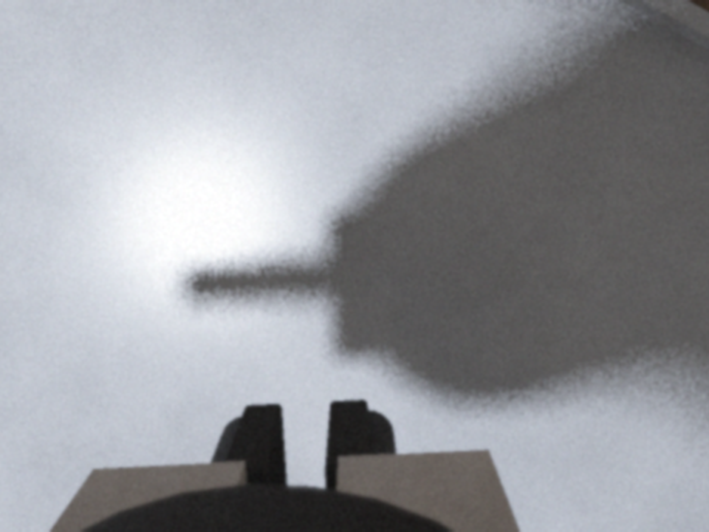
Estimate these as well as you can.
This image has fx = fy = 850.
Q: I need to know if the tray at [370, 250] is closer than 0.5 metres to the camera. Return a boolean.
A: true
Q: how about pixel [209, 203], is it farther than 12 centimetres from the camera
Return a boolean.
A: true
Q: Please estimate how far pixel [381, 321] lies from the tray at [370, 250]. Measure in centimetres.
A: 2.0 centimetres
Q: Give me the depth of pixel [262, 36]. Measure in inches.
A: 8.5 inches
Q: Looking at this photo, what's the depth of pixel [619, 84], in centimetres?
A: 21.8 centimetres
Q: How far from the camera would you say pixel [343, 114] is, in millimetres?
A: 219 millimetres
